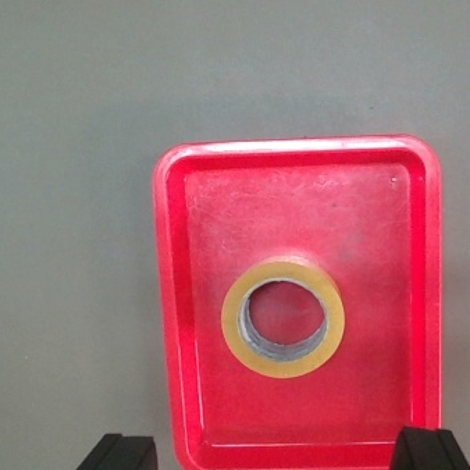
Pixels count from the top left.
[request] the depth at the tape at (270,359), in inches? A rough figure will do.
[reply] 20 in
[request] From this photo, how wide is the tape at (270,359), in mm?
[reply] 113 mm
